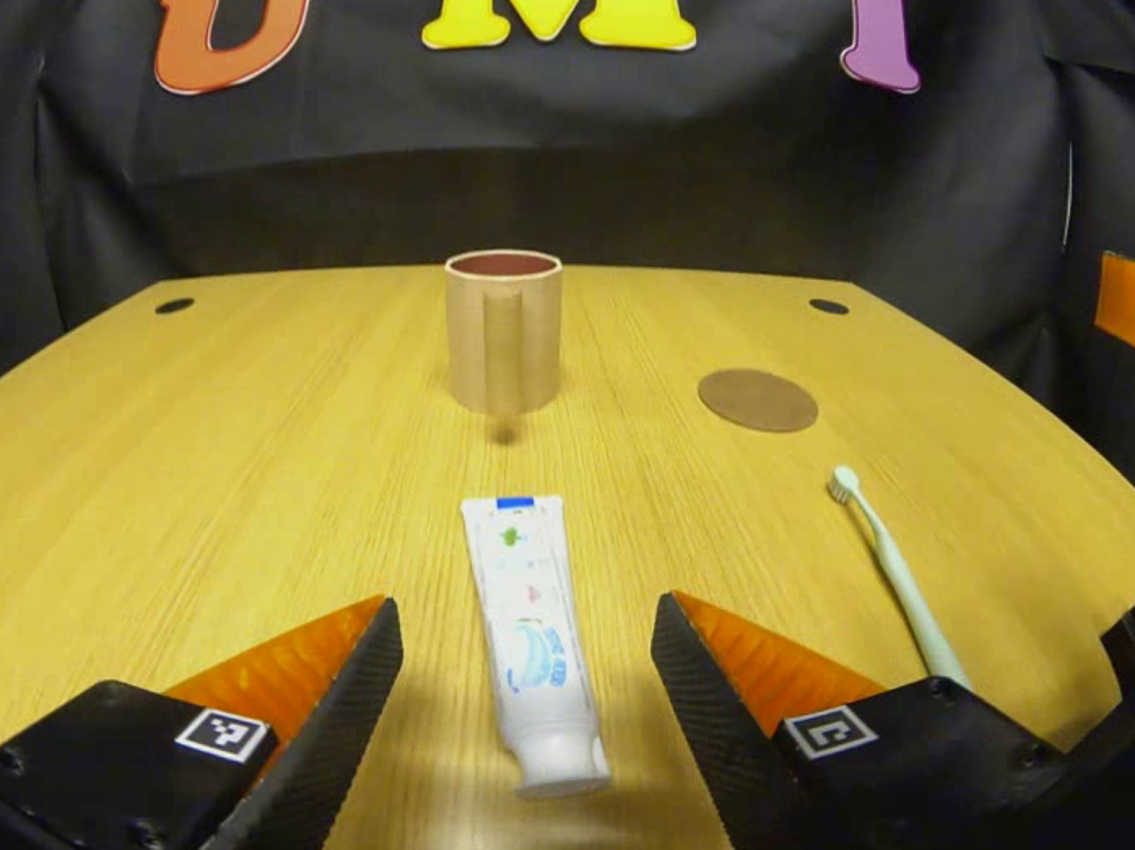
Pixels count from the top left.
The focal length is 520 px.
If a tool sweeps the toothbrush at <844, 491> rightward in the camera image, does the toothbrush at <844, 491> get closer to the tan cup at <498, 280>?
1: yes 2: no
2

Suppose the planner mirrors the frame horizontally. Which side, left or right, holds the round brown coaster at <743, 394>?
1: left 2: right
1

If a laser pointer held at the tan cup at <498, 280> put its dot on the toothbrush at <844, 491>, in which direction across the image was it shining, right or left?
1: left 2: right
2

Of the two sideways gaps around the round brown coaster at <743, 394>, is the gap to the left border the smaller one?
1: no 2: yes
1

